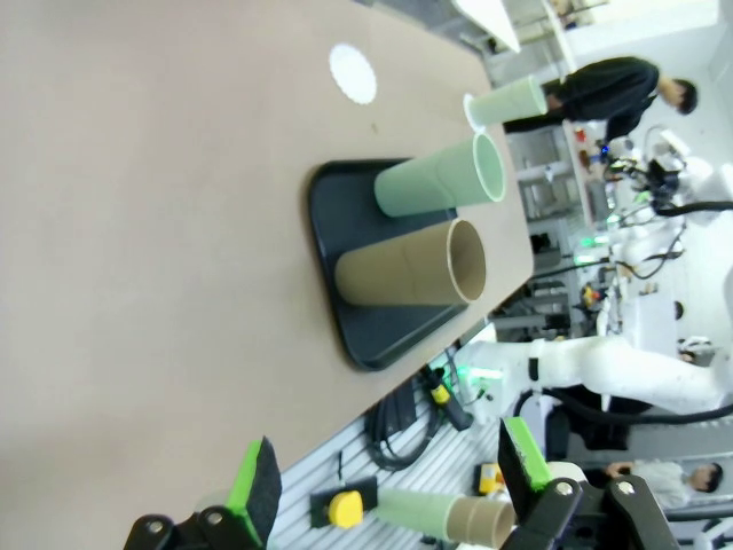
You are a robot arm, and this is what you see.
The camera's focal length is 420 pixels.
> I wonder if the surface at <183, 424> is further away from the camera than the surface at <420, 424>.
No
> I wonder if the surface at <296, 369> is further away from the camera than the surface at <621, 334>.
No
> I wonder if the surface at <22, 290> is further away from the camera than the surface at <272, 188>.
No
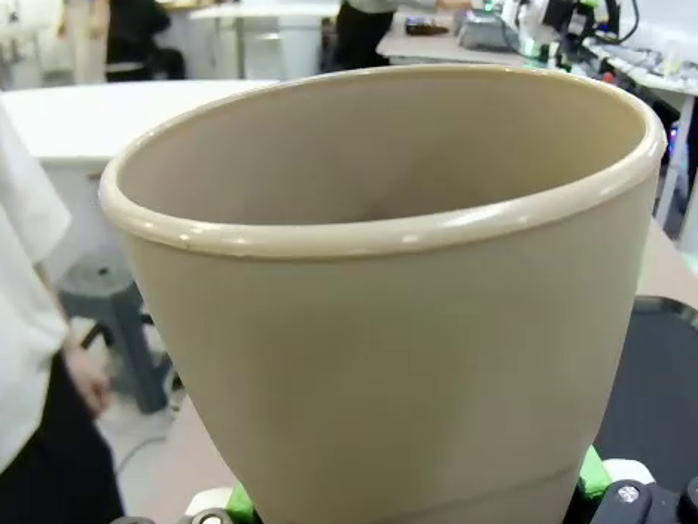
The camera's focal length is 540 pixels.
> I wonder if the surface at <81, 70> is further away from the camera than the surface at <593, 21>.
Yes
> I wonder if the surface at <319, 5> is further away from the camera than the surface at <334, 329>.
Yes
